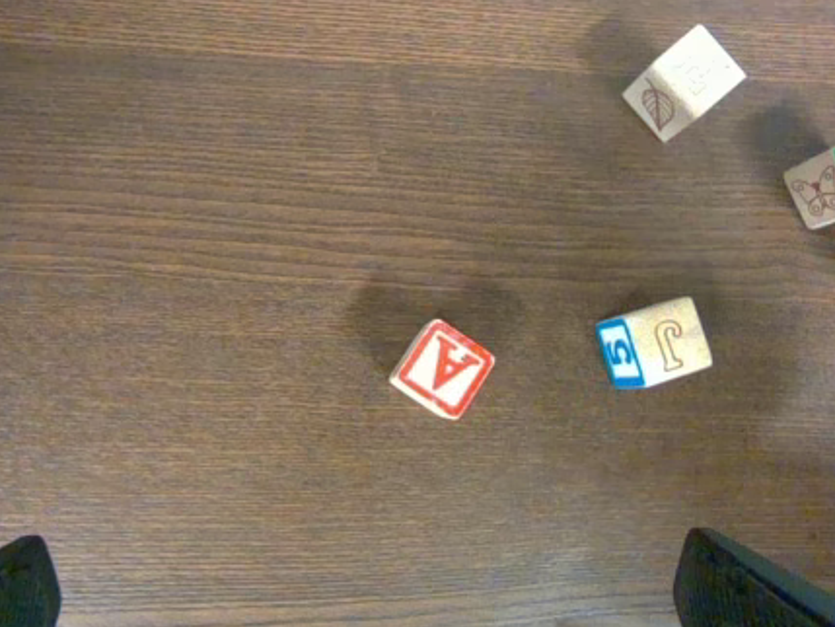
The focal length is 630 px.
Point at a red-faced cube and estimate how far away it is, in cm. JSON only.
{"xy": [440, 372], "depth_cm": 25.0}
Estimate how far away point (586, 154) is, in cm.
29.5
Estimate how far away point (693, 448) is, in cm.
28.6
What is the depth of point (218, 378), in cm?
27.6
